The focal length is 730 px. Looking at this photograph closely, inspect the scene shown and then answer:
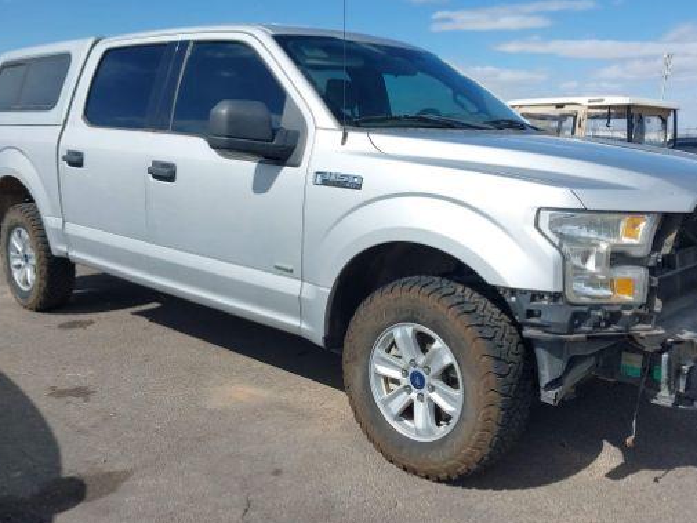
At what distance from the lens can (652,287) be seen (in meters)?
2.85

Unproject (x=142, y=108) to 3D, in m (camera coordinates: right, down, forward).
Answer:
(-1.29, -0.96, 4.68)

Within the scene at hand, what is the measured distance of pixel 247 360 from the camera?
4.87m

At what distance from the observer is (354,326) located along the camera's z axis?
3.47 m

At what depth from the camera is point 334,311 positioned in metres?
3.66

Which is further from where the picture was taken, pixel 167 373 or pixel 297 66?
pixel 167 373

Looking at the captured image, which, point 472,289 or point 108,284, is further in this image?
point 108,284

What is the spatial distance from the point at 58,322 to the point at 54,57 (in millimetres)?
2023

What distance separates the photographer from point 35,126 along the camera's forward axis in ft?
18.3

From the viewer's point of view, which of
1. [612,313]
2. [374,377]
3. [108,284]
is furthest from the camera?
[108,284]

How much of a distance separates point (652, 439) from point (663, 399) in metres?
0.93

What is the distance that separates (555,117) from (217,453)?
12.1 metres

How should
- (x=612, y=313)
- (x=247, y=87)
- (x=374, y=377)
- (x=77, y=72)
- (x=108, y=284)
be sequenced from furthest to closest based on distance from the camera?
(x=108, y=284)
(x=77, y=72)
(x=247, y=87)
(x=374, y=377)
(x=612, y=313)

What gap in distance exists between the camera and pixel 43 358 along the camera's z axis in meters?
4.86

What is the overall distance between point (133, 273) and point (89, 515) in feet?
6.81

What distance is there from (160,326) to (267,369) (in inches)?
52.7

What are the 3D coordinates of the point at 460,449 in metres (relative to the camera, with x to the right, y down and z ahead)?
(0.47, 0.80, 3.07)

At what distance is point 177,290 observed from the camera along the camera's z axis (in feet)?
14.6

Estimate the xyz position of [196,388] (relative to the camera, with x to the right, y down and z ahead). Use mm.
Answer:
(-899, 754, 4370)

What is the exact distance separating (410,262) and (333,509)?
50.2 inches

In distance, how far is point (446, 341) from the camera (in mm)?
3088

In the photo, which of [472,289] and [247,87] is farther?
[247,87]

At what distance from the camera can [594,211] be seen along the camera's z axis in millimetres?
2788
